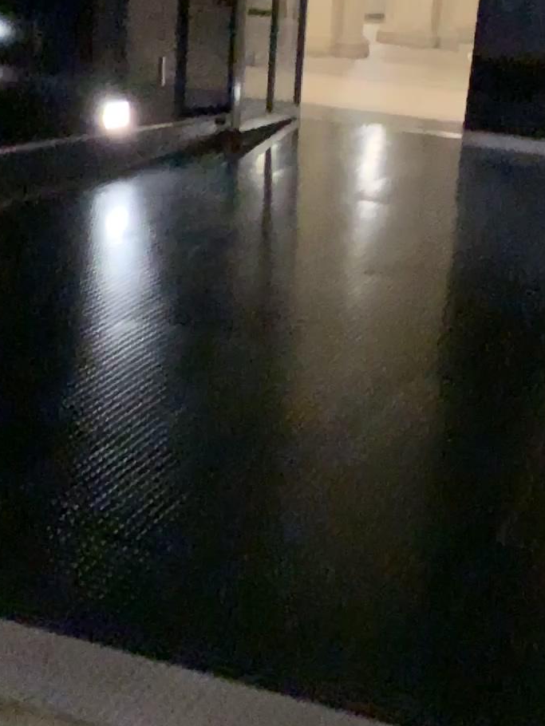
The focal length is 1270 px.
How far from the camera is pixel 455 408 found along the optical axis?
14.0ft

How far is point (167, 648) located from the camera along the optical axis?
288 cm

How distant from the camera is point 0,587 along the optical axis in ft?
10.2

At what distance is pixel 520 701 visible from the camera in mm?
2725

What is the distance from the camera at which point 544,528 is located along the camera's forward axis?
3.54m

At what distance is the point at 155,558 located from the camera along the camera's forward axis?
10.7ft

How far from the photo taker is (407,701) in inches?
107

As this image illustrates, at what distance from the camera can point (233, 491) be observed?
362 centimetres

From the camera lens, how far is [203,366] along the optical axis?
4472 millimetres
